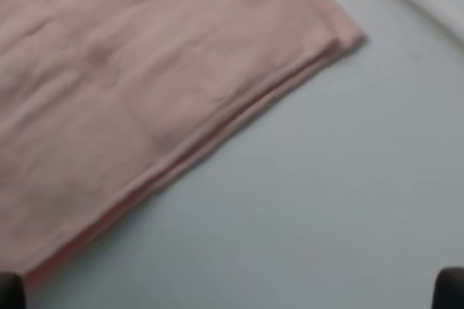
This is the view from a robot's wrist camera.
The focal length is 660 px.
The lateral move that lines the hand up with the pink towel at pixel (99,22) is 5.4 centimeters left.
The pink towel lies ahead of the gripper tips, along the gripper axis, by 25.8 centimeters.
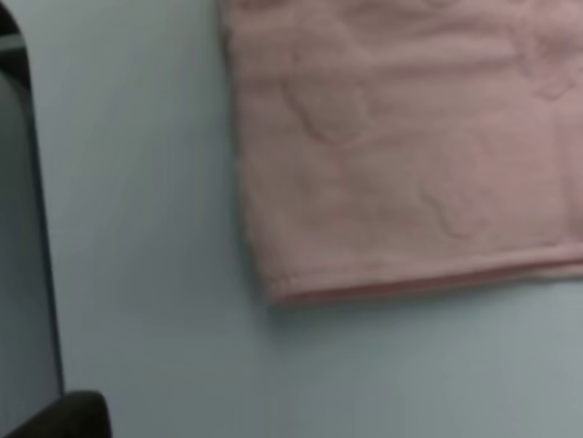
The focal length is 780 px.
The lateral move that lines the hand up with the pink towel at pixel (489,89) is 3.6 centimeters right.
The pink towel lies ahead of the gripper tips, along the gripper axis, by 17.0 centimeters.
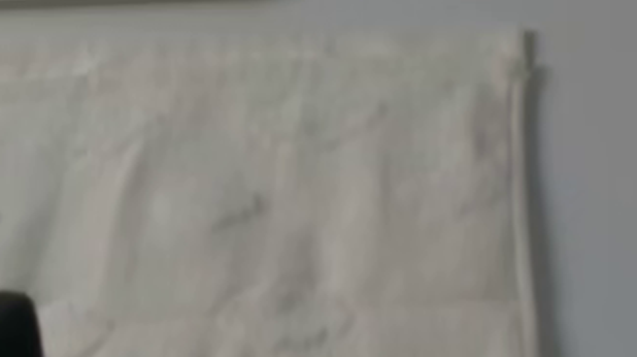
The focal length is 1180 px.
The lateral move that lines the hand up with the cloth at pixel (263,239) is 6.6 centimeters left.
The cloth lies ahead of the gripper tips, along the gripper axis, by 26.0 centimeters.
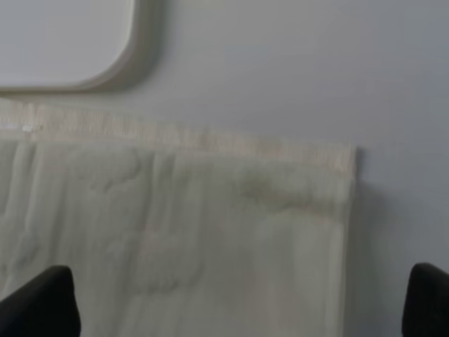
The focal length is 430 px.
The lateral move that lines the hand up with the cream towel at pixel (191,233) is 1.8 centimeters left.
The cream towel lies ahead of the gripper tips, along the gripper axis, by 9.0 centimeters.
